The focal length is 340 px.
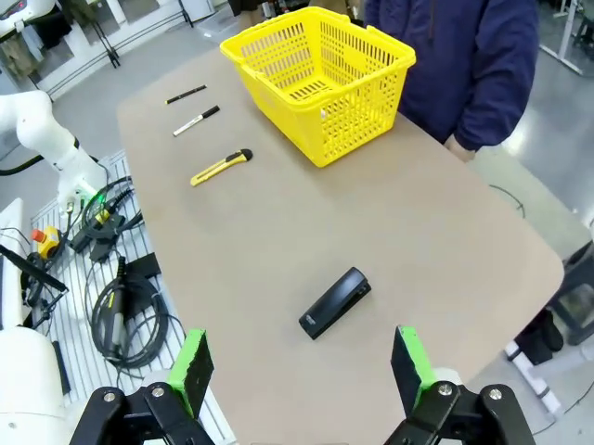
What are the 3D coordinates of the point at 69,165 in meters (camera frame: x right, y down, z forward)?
(-0.681, -0.194, 0.832)

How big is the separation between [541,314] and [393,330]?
1.119m

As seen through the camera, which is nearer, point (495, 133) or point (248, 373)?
point (248, 373)

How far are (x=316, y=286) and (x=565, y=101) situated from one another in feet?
8.613

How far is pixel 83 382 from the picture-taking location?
643mm

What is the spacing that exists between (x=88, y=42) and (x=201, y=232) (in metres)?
4.077

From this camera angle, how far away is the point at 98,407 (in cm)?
8.0

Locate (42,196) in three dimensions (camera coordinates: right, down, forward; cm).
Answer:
(-224.5, -30.2, 235.2)

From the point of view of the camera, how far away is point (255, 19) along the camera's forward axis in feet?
7.125

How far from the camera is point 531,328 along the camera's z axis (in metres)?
1.125

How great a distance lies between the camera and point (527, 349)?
43.27 inches

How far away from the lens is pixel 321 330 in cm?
46.9

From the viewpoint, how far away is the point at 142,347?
0.672 metres

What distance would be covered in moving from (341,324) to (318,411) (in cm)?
13.3

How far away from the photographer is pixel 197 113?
0.837 metres

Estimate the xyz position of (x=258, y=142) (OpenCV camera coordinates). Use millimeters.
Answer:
(-86, -195, 726)

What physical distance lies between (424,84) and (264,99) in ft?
1.273

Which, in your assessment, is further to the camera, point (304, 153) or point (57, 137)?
point (57, 137)

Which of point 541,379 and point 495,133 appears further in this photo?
point 541,379

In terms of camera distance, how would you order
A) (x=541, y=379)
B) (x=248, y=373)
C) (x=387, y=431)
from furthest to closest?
(x=541, y=379)
(x=248, y=373)
(x=387, y=431)

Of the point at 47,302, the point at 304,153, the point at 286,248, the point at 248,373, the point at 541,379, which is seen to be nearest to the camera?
the point at 248,373

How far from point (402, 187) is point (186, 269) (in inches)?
16.57

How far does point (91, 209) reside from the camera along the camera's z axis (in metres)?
0.907
